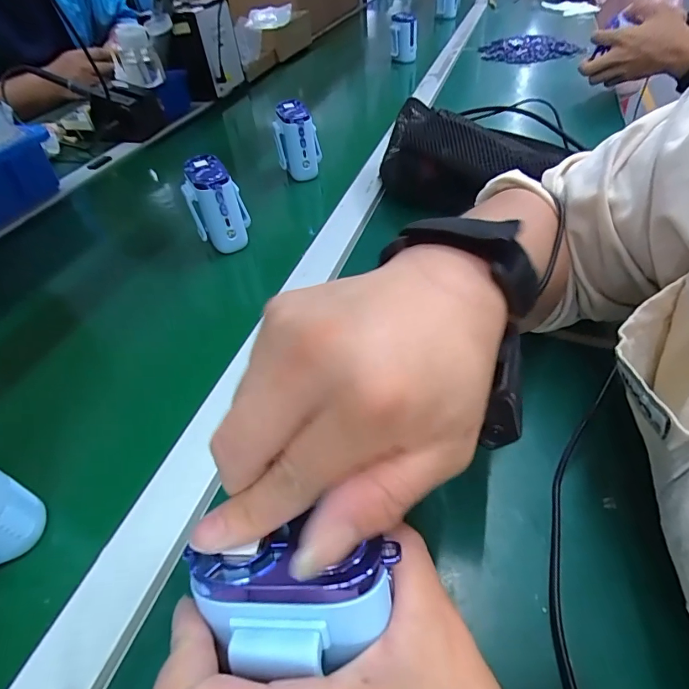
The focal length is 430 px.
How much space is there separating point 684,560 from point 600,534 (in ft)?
0.192

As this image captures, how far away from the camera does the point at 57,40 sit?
1.003 metres

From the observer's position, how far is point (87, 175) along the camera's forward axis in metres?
0.650

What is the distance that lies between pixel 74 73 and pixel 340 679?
1223 millimetres

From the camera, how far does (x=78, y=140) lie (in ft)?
2.464

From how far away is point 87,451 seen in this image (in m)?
0.486

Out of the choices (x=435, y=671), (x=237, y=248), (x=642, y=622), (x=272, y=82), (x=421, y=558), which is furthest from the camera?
(x=272, y=82)

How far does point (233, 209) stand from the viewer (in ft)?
1.454

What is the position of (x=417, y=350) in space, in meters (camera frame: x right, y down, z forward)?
(0.022, 0.002, 0.128)

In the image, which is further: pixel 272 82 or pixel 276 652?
pixel 272 82

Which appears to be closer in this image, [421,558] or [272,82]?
[421,558]

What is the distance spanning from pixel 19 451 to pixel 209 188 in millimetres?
345

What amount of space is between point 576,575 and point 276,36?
122.2 cm

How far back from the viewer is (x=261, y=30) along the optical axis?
1008 mm

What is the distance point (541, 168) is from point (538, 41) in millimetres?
748

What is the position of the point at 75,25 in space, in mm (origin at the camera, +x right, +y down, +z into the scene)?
(-665, -789, 1054)

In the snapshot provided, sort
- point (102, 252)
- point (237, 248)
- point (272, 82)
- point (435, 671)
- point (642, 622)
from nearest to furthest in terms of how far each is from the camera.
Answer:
point (435, 671) → point (642, 622) → point (237, 248) → point (102, 252) → point (272, 82)

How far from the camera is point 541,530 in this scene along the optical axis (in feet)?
0.786

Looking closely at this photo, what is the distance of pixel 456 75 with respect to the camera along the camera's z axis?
0.902m

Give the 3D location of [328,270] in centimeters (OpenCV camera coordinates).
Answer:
(-1.6, -7.3, 42.4)

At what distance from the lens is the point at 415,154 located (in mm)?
449

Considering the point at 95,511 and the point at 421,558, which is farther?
the point at 95,511

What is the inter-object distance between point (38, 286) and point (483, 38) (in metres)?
1.259
